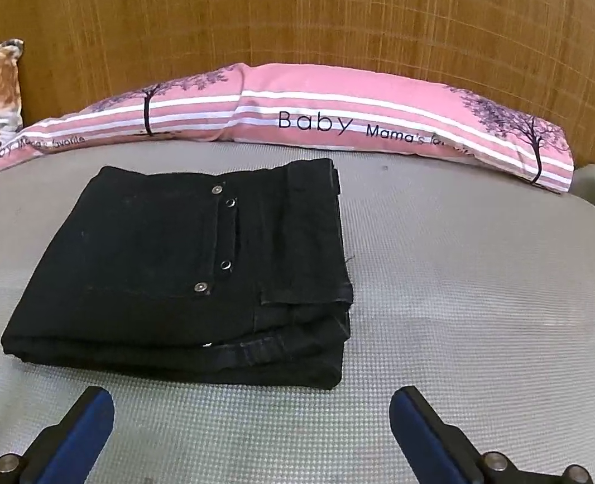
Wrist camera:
depth difference (the surface at [532, 154] farther than the surface at [281, 219]):
6.3 inches
deeper object, the surface at [229, 231] vs the surface at [74, 36]:
the surface at [74, 36]
measured depth of the surface at [286, 344]:
7.7 inches
range to the surface at [216, 121]:
17.2 inches
the surface at [346, 241] z-depth:
12.5 inches
